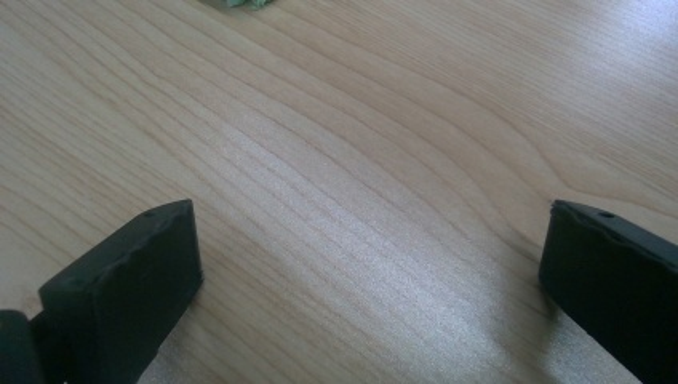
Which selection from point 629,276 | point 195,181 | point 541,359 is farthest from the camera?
point 195,181

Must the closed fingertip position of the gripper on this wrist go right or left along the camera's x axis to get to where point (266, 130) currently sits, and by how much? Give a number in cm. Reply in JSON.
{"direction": "left", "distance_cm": 3.3}

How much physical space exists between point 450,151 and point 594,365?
69 millimetres

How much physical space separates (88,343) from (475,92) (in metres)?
0.13

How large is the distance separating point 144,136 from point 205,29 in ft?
0.18

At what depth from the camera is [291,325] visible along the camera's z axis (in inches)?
3.59

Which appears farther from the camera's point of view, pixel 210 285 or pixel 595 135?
pixel 595 135

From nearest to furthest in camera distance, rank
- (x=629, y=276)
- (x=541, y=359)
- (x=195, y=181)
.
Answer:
1. (x=629, y=276)
2. (x=541, y=359)
3. (x=195, y=181)

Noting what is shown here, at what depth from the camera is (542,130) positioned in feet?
0.39

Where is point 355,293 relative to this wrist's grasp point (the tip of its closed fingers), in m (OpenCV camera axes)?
(-0.004, 0.019, -0.018)

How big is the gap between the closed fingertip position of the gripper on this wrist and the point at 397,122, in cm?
3.5

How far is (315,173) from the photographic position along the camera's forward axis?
11.1 cm

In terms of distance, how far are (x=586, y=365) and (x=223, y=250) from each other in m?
0.10

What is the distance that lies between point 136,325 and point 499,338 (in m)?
0.08

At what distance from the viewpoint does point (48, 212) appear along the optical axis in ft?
0.35

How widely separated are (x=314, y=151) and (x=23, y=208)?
9.1cm

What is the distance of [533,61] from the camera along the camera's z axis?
0.13 m

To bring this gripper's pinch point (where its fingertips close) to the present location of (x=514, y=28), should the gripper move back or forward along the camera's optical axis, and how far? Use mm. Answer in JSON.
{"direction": "forward", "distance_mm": 28}

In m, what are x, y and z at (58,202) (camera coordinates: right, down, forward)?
(-0.087, 0.003, 0.107)

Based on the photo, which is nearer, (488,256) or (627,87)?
(488,256)

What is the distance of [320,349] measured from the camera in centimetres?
8.9

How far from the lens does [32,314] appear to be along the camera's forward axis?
0.09 metres

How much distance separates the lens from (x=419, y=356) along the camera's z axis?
0.288ft

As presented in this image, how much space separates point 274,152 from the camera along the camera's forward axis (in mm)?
114

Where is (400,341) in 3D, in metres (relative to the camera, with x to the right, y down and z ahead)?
(0.016, 0.038, 0.089)

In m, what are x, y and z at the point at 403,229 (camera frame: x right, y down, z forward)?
(0.020, 0.011, 0.103)

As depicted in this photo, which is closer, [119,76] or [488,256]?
[488,256]
